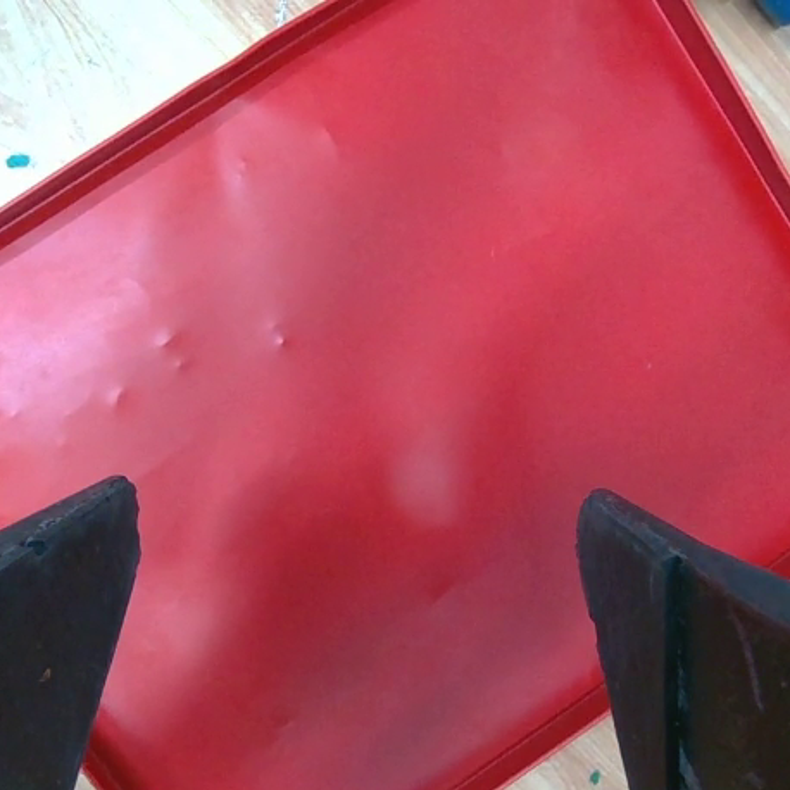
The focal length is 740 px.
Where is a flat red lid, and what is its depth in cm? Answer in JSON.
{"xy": [387, 311], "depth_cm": 20.2}
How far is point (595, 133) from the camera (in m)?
0.205
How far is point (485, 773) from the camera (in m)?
0.208
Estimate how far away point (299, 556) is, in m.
0.203
